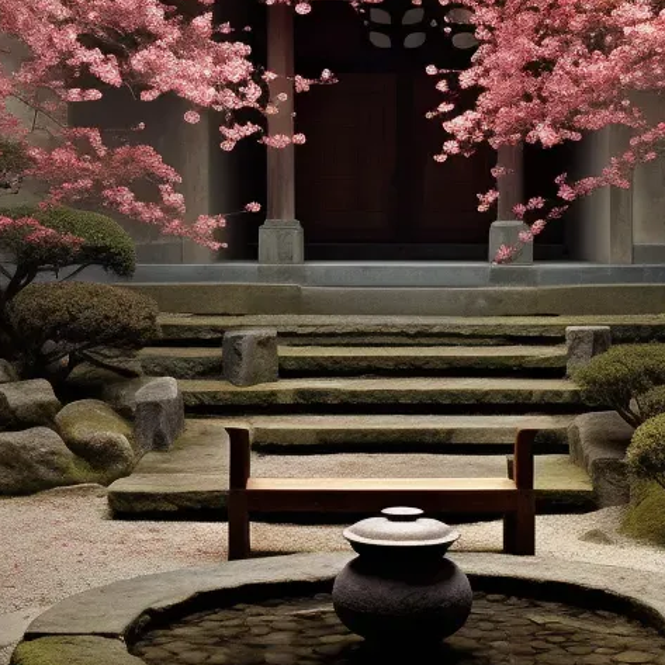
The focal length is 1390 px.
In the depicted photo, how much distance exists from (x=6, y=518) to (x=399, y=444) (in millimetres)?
2926

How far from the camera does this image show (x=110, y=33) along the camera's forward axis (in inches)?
497

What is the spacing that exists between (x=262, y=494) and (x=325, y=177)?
8373 mm

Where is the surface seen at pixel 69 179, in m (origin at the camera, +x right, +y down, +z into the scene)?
(-2.30, -1.35, 12.26)

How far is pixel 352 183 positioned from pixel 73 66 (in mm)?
3454

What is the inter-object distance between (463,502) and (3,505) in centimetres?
350

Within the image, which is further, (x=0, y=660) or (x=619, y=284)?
(x=619, y=284)

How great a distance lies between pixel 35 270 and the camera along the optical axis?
11598 millimetres

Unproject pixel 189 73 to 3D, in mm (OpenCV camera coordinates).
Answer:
(-1006, -1820, 9777)

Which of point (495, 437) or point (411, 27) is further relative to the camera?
point (411, 27)

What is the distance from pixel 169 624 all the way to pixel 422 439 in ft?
16.0

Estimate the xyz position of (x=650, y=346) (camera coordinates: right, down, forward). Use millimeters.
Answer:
(2334, 103, 10110)

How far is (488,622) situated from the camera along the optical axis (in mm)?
5594

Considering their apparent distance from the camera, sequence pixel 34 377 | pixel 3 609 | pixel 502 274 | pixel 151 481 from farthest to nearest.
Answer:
pixel 502 274 > pixel 34 377 > pixel 151 481 > pixel 3 609

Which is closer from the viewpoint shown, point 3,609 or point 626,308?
point 3,609

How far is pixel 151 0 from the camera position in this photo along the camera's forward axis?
31.6 feet

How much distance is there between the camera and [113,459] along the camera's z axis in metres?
9.95

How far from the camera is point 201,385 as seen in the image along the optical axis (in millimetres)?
11253

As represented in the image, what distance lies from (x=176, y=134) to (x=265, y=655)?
9065mm

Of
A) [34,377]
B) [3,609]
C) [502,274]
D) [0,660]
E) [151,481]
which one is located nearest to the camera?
[0,660]

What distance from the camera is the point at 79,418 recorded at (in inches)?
411

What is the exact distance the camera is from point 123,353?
11.7 m

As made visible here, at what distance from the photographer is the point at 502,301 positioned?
13137mm
